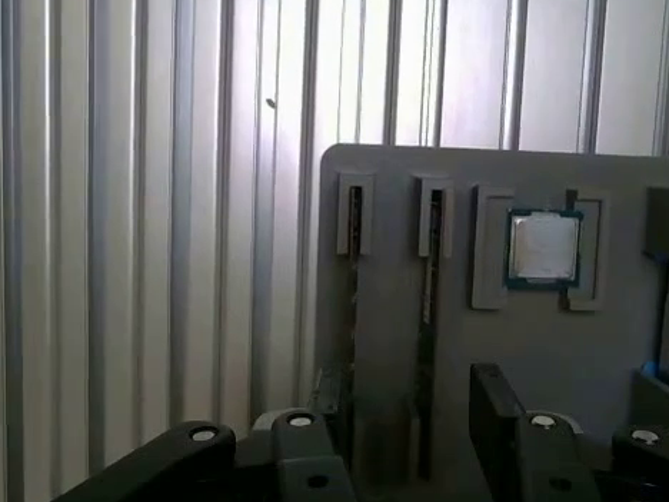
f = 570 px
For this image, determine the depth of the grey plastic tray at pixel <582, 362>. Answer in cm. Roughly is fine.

I'd estimate 28 centimeters.

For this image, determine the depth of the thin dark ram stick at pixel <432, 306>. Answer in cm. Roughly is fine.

I'd estimate 27 centimeters.

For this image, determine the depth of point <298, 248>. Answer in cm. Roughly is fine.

I'd estimate 28 centimeters.

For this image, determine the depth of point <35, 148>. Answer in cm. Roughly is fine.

I'd estimate 27 centimeters.

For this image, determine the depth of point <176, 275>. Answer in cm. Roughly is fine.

I'd estimate 28 centimeters.

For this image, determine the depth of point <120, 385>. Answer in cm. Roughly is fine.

I'd estimate 29 centimeters.

